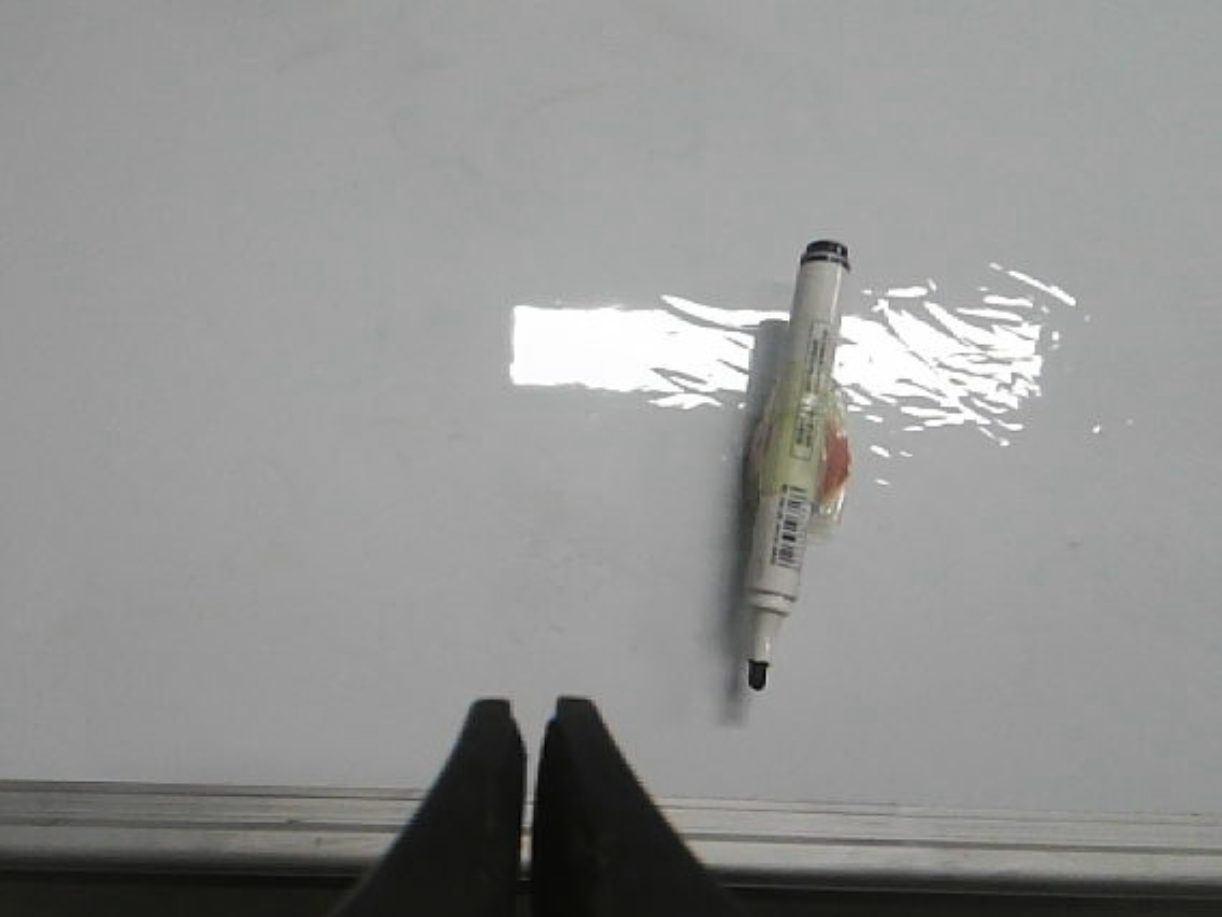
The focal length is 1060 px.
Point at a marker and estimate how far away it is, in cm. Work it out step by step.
Position in the image: (788, 440)
Opposite edges: (757, 688), (814, 241)
Apparent span = sqrt((814 - 757)**2 + (688 - 241)**2) = 451 px
Actual span ~ 13.5 cm
Distance from the camera = focal length * actual span / apparent span = 1060 * 13.5 / 451 = 31.7 cm
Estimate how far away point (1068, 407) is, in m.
0.348
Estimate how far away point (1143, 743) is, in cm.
31.2
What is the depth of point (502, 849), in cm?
8.3
